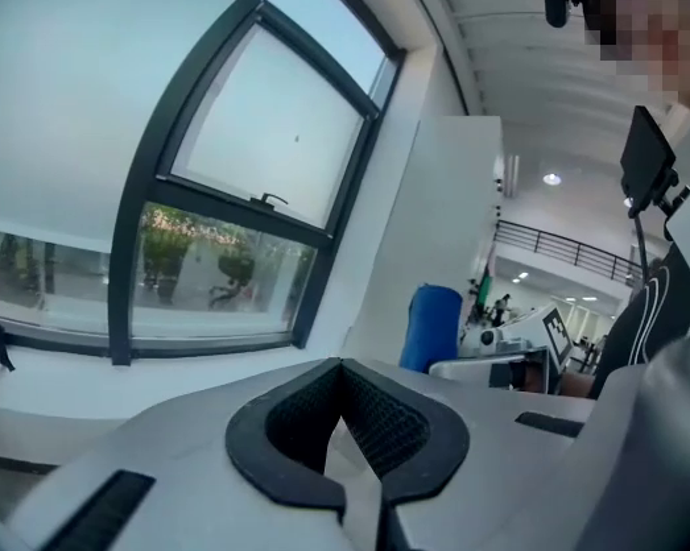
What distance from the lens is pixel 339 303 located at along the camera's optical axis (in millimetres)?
1095

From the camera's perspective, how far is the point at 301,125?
779 millimetres

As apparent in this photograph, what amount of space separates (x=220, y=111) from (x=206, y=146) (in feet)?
0.505

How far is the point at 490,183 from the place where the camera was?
666 millimetres

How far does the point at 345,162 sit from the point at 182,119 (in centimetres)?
80.0

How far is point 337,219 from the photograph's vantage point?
1066 mm

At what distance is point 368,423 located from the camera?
83mm

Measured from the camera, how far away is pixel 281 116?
2.305 ft

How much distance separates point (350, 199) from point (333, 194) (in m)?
0.100

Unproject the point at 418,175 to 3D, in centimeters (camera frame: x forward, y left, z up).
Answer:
(85.3, -35.4, 46.8)

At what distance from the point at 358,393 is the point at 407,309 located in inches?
32.33

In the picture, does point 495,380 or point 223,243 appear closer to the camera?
point 495,380

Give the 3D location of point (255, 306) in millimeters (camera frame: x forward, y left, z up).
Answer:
(1053, 501, -179)

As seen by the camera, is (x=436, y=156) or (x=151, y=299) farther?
(x=436, y=156)

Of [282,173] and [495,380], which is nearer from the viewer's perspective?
[495,380]

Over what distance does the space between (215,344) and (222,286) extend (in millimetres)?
290

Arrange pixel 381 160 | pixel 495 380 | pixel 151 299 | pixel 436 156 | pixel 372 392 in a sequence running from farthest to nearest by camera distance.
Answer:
pixel 381 160 → pixel 436 156 → pixel 151 299 → pixel 495 380 → pixel 372 392

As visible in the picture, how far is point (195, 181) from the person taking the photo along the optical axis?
0.590 meters

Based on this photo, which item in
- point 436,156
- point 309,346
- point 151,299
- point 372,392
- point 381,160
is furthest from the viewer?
point 309,346

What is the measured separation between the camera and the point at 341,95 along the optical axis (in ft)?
2.708

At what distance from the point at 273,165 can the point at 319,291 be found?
28.24 inches

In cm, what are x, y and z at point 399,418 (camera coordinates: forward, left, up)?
(6.7, -2.1, -5.5)

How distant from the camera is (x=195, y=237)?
0.708 m
